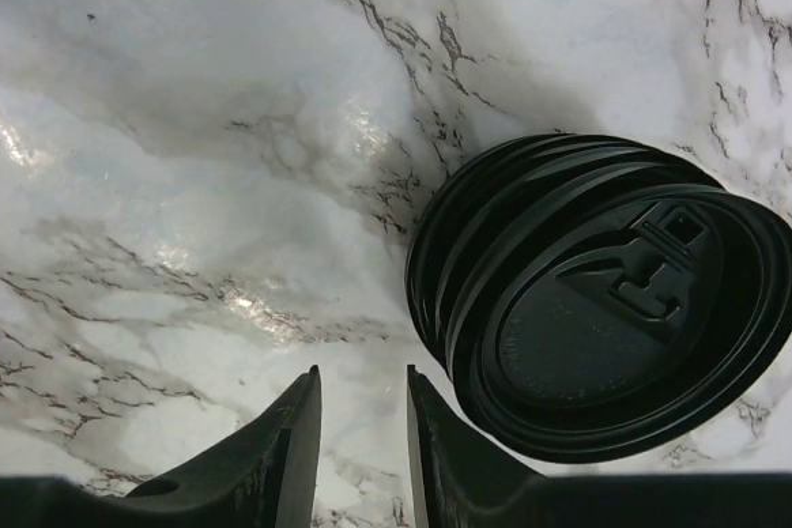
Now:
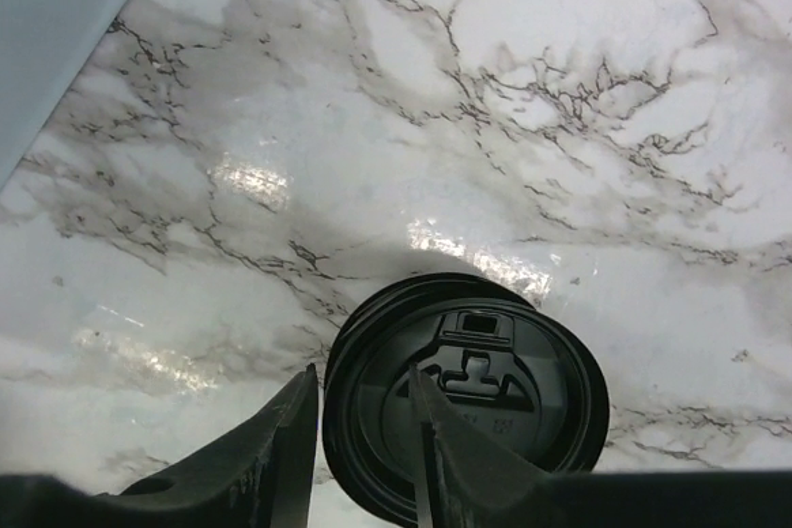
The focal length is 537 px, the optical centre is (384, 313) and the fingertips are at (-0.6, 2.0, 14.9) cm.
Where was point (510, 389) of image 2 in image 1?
[674, 314]
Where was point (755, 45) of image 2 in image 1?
out of view
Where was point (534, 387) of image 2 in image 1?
[682, 318]
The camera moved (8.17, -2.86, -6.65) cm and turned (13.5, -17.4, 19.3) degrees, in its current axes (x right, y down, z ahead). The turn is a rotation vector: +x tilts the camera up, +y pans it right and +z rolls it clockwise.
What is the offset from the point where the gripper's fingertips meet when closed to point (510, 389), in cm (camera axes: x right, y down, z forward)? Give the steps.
In image 1: (674, 314)
Lens distortion: small
Corrected for the turn = (674, 314) rotated by (-13.5, 17.4, -19.3) degrees = (938, 302)
Disparity in x = 938 - 510 = 428 px
Pixels from centre = 938 - 384 = 554 px
Depth = (focal length · move right - pixels from centre · move ahead) / disparity = (537 · 8.17 - 554 · (-6.65)) / 428 = (4387.29 - (-3684.1)) / 428 = 8071.39 / 428 = 18.9 cm
Right of the camera = (x - centre x) · depth / focal length = (510 - 384) · 18.9 / 537 = 4.4 cm
Down from the camera = (y - centre y) · depth / focal length = (389 - 313) · 18.9 / 537 = 2.7 cm
From the fingertips = (right, down, depth) - fingertips = (4.4, 2.7, 18.9) - (-0.6, 2.0, 14.9) = (5.0, 0.7, 4.0) cm
Between the fingers? no
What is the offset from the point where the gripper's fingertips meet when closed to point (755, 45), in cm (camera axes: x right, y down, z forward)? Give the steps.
In image 1: out of view, so can't triangulate
Estimated depth ≈ 21.9 cm
Right of the camera ≈ 15.4 cm
Down from the camera ≈ -11.1 cm
From the fingertips = (right, down, depth) - fingertips = (15.4, -11.1, 21.9) - (-0.6, 2.0, 14.9) = (16.0, -13.1, 7.0) cm
Between the fingers? no
